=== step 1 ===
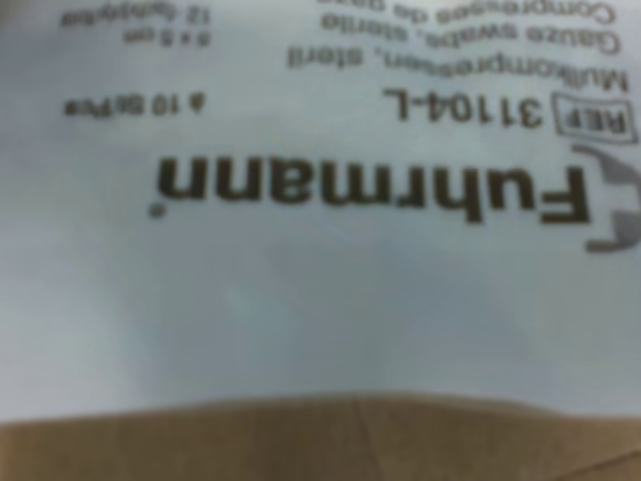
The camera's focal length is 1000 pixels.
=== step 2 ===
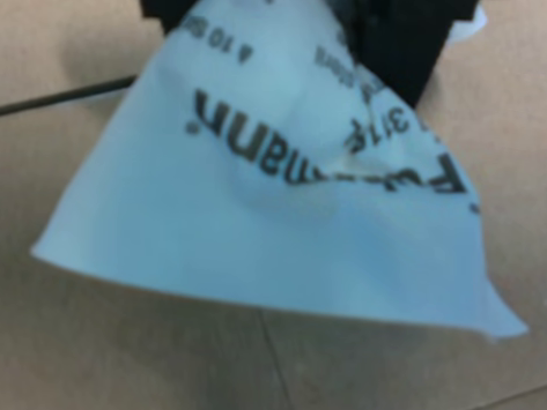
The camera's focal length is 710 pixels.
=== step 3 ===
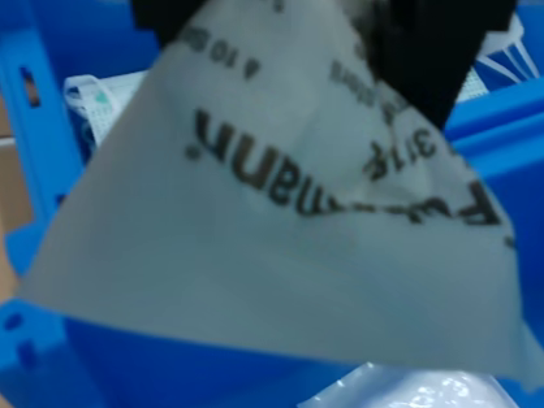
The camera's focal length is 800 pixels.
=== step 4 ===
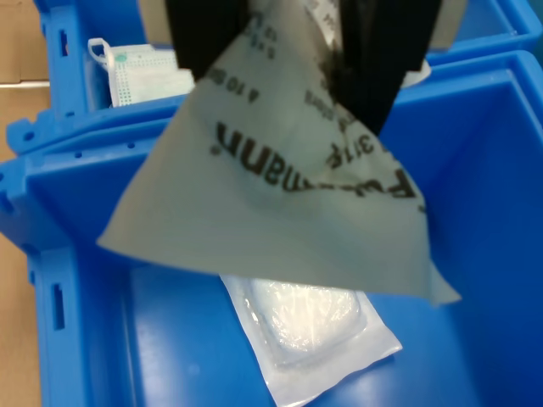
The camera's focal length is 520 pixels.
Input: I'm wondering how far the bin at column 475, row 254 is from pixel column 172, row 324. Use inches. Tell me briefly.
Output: The distance is about 6.7 in.
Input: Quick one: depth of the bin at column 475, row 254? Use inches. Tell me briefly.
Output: 11.3 in or so.
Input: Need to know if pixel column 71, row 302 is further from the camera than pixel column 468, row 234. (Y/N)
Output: N.
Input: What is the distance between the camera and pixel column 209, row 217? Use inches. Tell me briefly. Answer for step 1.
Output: Close to 3.2 in.
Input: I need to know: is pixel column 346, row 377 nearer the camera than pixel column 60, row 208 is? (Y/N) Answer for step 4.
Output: N.
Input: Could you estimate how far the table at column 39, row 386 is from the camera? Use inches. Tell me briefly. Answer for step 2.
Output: It's roughly 4.0 in from the lens.
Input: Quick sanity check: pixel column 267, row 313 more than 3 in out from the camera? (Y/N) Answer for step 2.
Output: Y.
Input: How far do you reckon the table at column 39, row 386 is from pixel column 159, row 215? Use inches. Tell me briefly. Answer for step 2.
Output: Estimated: 1.5 in.
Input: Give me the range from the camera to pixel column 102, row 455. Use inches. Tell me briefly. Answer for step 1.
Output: That's 4.0 in.
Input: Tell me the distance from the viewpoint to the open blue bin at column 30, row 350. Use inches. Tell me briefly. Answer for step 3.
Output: Close to 8.0 in.
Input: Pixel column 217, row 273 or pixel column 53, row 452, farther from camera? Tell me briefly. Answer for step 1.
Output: Looks like pixel column 53, row 452.
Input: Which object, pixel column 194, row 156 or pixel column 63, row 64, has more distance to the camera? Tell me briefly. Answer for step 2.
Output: Pixel column 63, row 64 is further.
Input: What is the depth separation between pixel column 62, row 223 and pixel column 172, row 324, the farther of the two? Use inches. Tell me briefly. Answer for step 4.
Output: It's 2.3 in deeper.
